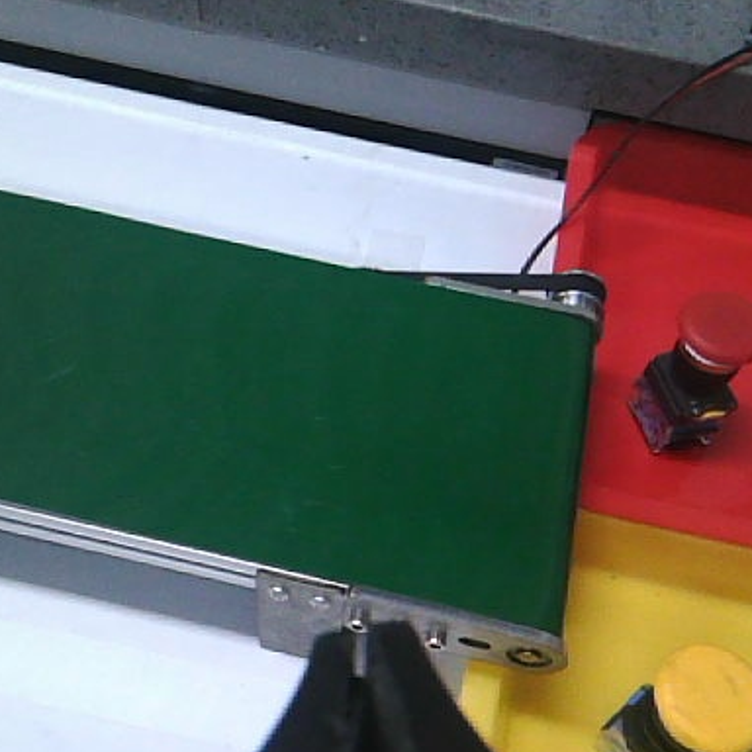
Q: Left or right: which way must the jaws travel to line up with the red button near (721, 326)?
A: right
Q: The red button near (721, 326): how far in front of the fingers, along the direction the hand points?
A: about 307 mm
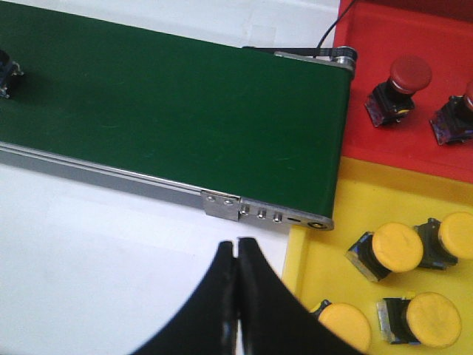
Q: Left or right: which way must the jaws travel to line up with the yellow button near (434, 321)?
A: right
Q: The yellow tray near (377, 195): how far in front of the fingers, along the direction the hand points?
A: about 243 mm
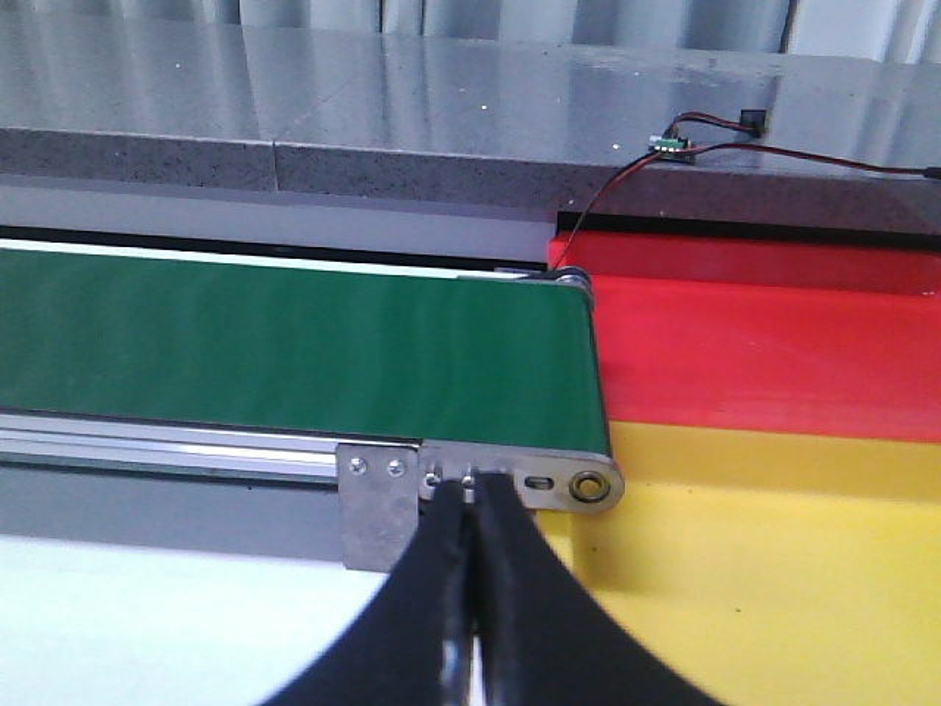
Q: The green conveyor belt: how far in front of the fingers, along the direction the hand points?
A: about 222 mm
